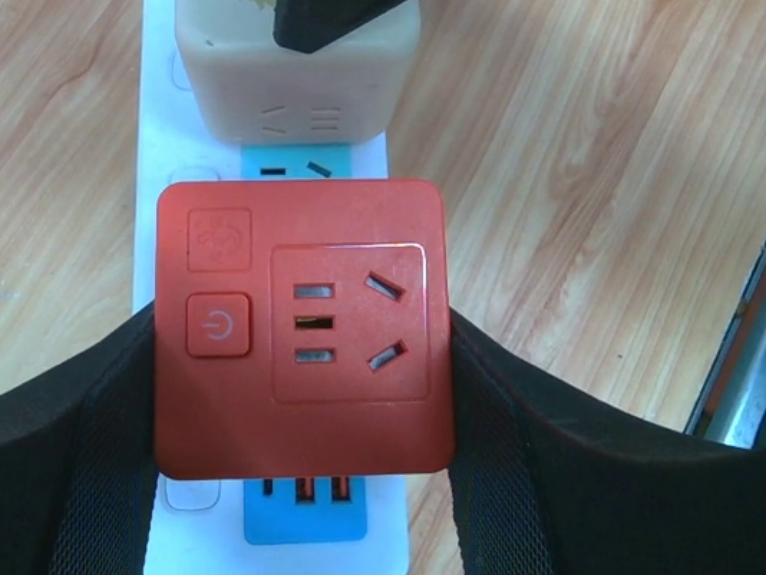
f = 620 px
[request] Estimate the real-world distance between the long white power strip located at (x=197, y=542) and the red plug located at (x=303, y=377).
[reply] 7.8 centimeters
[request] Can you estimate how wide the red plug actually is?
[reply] 5.7 centimeters
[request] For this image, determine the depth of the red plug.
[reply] 12.0 centimeters
